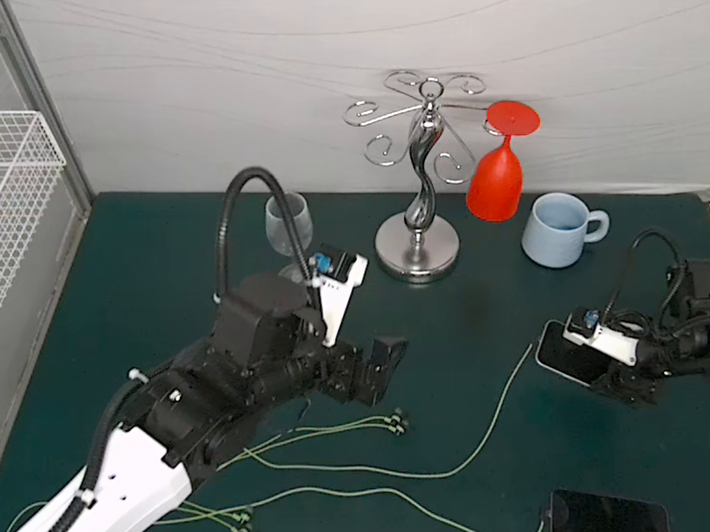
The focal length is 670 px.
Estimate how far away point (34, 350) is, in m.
1.021
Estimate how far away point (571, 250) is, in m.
1.138
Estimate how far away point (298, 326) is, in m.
0.563
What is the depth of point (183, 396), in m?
0.524
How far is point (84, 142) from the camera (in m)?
1.159
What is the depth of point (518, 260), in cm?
116.2
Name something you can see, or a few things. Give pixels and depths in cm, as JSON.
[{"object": "red plastic goblet", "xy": [496, 178], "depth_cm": 99.3}, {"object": "chrome glass holder stand", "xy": [422, 247], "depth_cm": 115.8}]
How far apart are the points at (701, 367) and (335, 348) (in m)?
0.383
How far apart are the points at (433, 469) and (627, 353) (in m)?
0.292
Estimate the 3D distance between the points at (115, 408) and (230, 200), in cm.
18.3
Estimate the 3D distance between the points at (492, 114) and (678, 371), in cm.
41.2
